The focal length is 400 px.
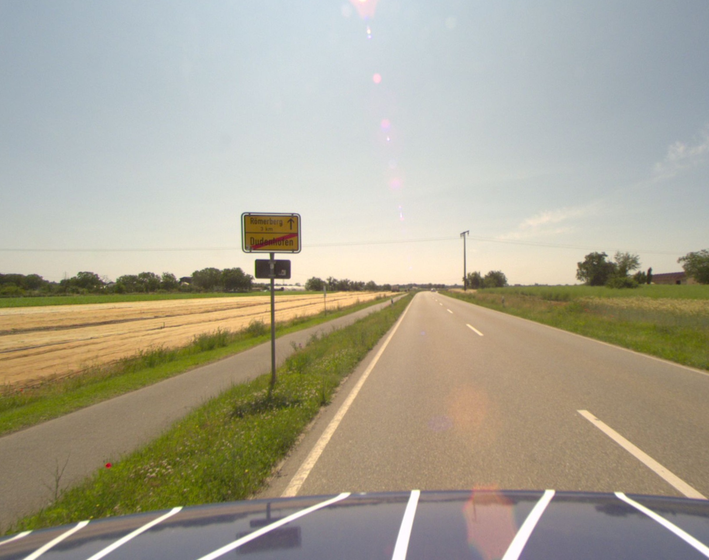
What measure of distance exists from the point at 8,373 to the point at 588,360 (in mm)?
16912

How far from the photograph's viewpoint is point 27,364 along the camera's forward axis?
16360 millimetres

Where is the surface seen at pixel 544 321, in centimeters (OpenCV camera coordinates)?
(865, 186, 1677)

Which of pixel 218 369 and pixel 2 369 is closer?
pixel 218 369

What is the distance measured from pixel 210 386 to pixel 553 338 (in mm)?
9805

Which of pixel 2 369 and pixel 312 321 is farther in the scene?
pixel 312 321

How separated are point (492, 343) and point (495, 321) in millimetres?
7861

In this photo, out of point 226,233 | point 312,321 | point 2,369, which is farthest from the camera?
point 312,321

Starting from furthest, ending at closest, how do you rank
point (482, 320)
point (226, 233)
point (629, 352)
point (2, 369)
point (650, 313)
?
point (482, 320)
point (2, 369)
point (650, 313)
point (629, 352)
point (226, 233)

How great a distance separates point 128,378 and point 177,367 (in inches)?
55.6

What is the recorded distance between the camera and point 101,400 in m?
8.54

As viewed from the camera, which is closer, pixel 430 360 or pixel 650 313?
pixel 430 360

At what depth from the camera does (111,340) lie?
904 inches

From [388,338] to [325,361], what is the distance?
4725 mm

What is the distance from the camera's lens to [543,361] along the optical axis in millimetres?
8138

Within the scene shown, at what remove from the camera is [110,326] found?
1375 inches

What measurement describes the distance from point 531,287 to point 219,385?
6762cm

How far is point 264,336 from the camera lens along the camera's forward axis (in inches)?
730

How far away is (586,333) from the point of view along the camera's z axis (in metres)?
12.2

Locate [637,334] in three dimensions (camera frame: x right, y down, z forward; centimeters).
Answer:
(787, 151, 989)

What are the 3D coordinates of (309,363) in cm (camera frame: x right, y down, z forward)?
(-88, 179, 861)

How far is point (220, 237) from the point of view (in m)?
6.86

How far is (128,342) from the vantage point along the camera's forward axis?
21.4m
